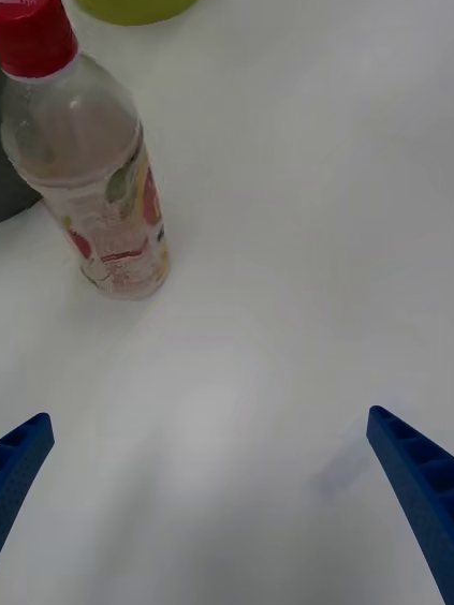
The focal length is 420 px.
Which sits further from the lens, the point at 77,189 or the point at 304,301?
the point at 304,301
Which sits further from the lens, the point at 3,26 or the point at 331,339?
the point at 331,339
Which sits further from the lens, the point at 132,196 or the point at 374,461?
the point at 374,461
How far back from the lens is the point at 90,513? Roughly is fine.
11 inches
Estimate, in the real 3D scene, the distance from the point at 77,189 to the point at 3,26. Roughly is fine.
3 inches
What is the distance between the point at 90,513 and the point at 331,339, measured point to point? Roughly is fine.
8 inches
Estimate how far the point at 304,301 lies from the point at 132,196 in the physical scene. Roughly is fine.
6 inches
